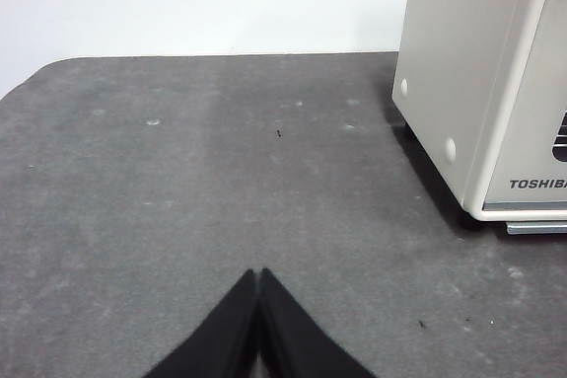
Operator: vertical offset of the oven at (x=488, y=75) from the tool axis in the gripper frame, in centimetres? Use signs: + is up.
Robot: 3.1
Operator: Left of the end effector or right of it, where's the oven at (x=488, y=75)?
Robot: right
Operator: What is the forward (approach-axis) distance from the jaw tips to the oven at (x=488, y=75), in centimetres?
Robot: 17.3
